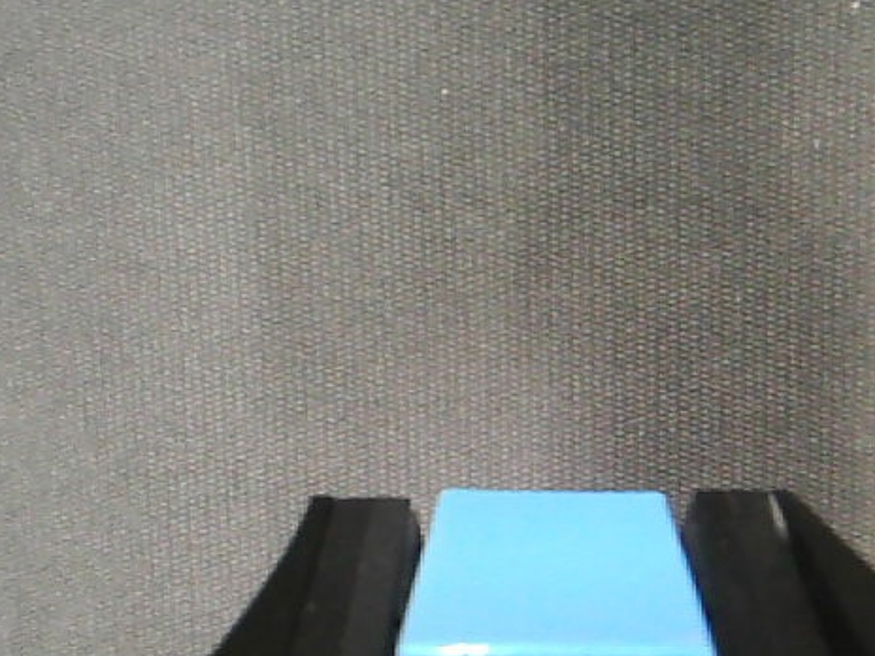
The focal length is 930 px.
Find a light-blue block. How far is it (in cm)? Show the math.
Pixel: (559, 655)
Endpoints: (398, 642), (709, 642)
Apparent span = 709 − 398 = 311 px
Actual span ≈ 2.7 cm
Distance = focal length × actual span / apparent span = 930 × 2.7 / 311 = 8.1 cm
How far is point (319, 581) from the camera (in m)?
0.094
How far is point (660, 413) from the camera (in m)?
0.207
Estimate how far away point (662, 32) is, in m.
0.198
